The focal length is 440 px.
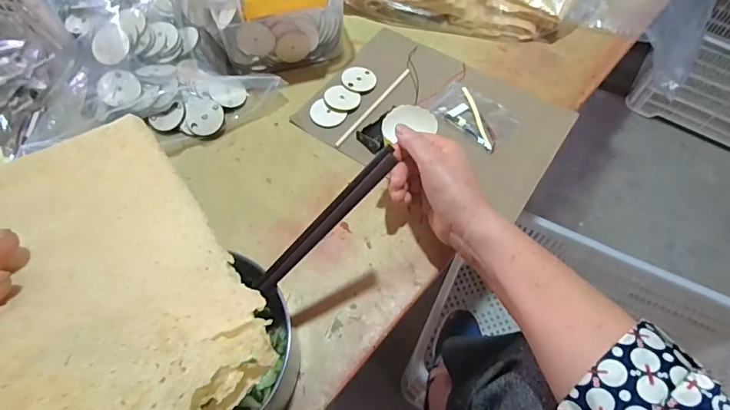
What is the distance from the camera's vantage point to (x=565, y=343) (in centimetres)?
30.8

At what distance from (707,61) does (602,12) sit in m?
0.955

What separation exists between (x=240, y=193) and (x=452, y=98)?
277mm

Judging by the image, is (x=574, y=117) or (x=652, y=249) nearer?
(x=574, y=117)

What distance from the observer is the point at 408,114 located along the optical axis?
0.467 meters

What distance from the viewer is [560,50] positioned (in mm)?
582

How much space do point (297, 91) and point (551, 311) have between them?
38.3 cm

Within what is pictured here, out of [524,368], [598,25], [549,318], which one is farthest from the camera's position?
[598,25]

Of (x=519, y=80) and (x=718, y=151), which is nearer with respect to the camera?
(x=519, y=80)

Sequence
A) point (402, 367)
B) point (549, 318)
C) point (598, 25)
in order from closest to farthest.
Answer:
point (549, 318) → point (598, 25) → point (402, 367)

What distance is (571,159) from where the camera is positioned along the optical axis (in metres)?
1.391

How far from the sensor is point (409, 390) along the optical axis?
3.293 feet

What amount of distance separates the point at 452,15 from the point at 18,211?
567mm

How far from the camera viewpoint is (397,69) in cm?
56.2

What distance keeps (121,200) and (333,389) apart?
0.279 m

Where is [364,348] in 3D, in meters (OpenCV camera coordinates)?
(0.000, 0.130, 0.395)

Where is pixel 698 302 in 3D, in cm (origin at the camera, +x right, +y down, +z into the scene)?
(69.0, 20.1, 90.0)

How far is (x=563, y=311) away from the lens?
318mm

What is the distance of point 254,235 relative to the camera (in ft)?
1.461

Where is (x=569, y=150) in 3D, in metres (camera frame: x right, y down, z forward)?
(0.655, -0.173, 1.393)

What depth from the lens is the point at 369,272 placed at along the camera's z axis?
0.431 meters

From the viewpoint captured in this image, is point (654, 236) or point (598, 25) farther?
point (654, 236)

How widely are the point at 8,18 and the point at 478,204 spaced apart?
1.943ft
